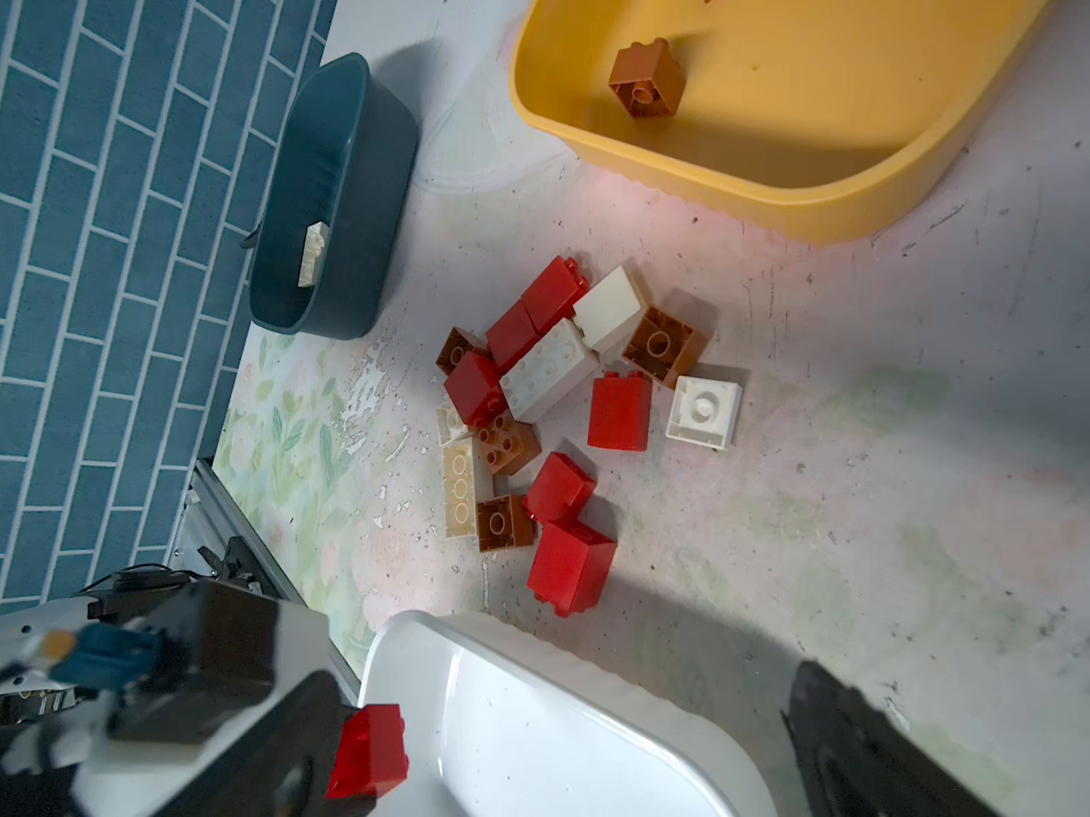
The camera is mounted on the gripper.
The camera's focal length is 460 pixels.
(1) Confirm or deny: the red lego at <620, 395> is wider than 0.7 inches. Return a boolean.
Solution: true
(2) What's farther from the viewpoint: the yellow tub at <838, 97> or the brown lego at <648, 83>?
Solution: That's the brown lego.
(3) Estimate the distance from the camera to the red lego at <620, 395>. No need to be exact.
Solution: The depth is 11 inches.
